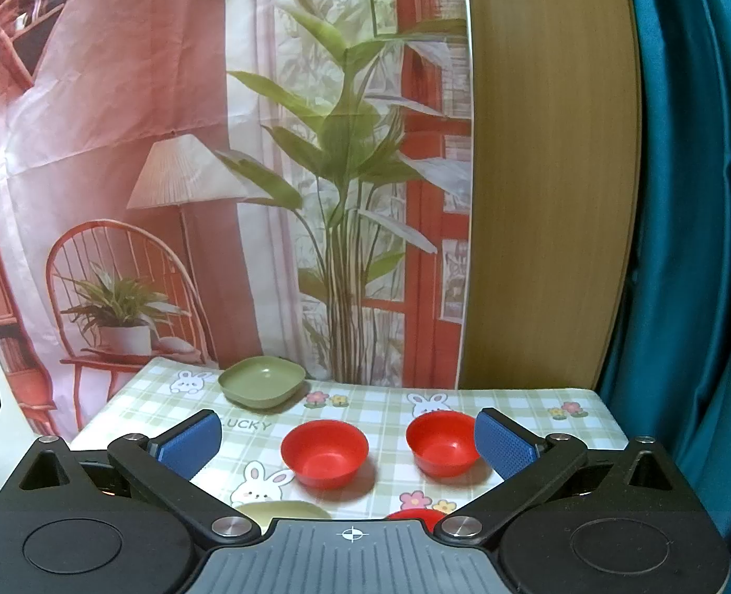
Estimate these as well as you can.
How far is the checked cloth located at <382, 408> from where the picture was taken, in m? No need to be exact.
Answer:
About 0.66m from the camera.
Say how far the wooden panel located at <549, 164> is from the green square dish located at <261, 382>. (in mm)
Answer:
I'd say 654mm.
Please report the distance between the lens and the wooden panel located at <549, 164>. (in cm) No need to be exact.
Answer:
Looks like 59cm.
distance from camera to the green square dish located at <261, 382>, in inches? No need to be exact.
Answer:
It's 29in away.
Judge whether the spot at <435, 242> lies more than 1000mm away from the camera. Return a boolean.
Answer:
False
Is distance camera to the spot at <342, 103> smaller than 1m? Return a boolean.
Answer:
True
